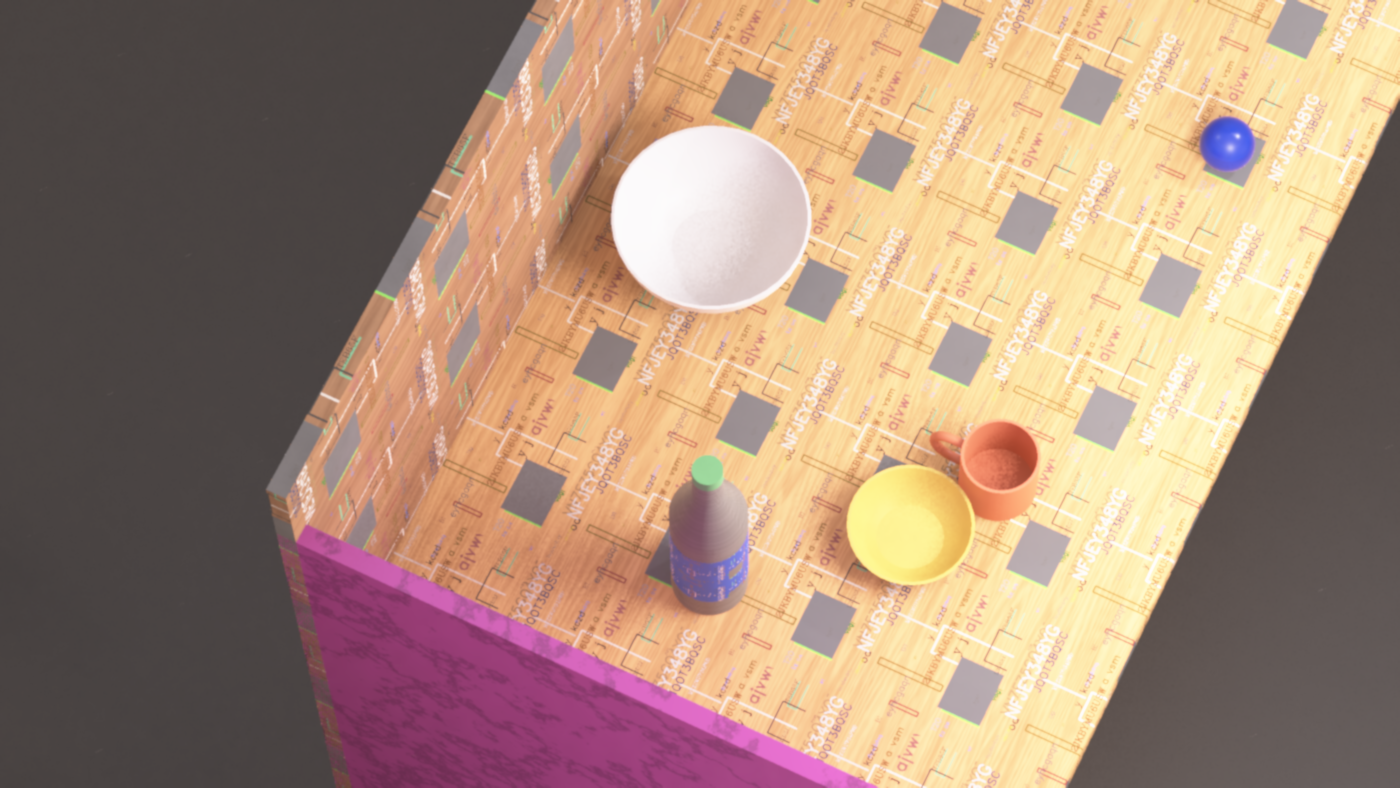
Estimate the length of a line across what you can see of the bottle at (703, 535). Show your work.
Physical span ≈ 7.4 cm
Edges: (669, 535), (747, 535)
Span in the image = 747 - 669 = 78 px
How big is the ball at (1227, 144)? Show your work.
Physical span ≈ 5.6 cm
Edges: (1199, 144), (1255, 144)
Span in the image = 1255 - 1199 = 56 px
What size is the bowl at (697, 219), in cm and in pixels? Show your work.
Physical span ≈ 19.8 cm
Edges: (612, 219), (810, 219)
Span in the image = 810 - 612 = 198 px
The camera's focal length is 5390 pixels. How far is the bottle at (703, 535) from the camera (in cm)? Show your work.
Distance from the camera = focal length × physical span / span in the image = 5390 × 7.4 / 78 = 511.4 cm
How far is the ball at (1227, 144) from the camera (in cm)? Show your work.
Distance from the camera = focal length × physical span / span in the image = 5390 × 5.6 / 56 = 539.0 cm
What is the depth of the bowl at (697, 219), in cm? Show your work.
Distance from the camera = focal length × physical span / span in the image = 5390 × 19.8 / 198 = 539.0 cm
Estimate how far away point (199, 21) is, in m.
6.51
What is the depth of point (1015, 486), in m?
5.33
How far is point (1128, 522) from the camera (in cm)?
531.8
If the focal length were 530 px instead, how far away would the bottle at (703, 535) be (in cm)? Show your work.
Distance from the camera = focal length × physical span / span in the image = 530 × 7.4 / 78 = 50.3 cm
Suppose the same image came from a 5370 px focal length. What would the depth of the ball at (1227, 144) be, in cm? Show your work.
Distance from the camera = focal length × physical span / span in the image = 5370 × 5.6 / 56 = 537.0 cm
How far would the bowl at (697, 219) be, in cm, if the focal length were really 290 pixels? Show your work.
Distance from the camera = focal length × physical span / span in the image = 290 × 19.8 / 198 = 29.0 cm
